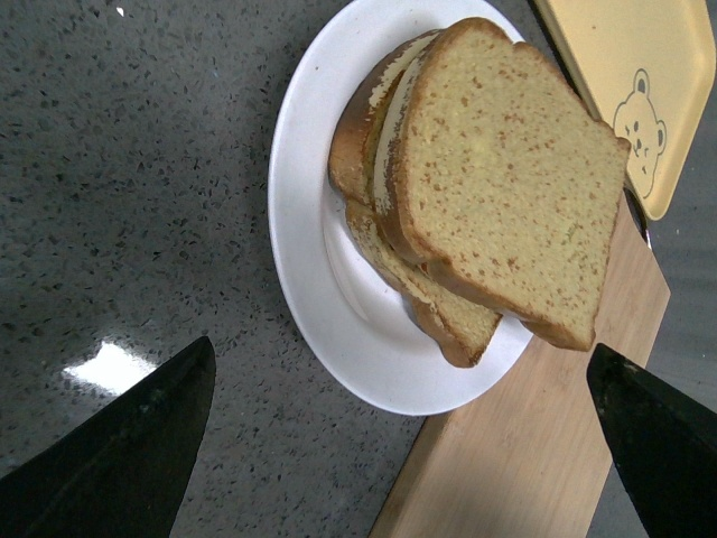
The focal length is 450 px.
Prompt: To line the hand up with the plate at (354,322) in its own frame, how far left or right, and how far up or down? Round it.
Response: The gripper should go 1 cm to the left and 3 cm down.

